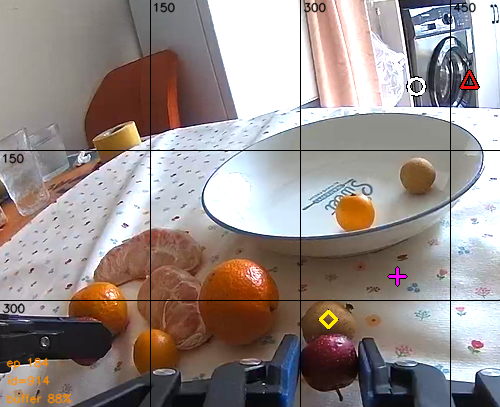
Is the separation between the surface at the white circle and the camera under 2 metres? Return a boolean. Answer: true
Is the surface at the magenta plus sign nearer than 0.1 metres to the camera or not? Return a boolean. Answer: false
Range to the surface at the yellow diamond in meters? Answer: 0.17 metres
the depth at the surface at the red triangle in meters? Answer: 1.79 metres
